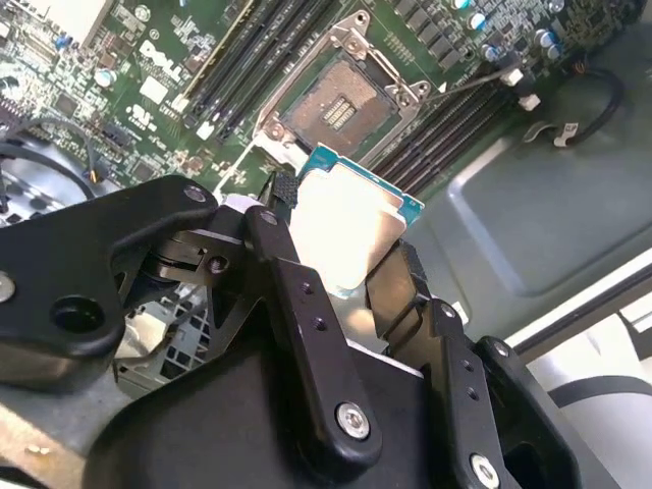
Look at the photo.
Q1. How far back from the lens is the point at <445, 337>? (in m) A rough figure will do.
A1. Estimated at 0.10 meters.

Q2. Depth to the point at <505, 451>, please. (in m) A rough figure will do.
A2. That's 0.10 meters.

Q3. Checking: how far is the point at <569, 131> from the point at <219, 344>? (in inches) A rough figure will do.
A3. roughly 9 inches

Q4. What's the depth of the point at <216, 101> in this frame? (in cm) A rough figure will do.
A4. It's roughly 25 centimeters from the lens.

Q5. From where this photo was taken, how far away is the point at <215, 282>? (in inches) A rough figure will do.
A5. I'd estimate 4 inches.

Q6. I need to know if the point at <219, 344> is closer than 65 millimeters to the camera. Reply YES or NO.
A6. NO

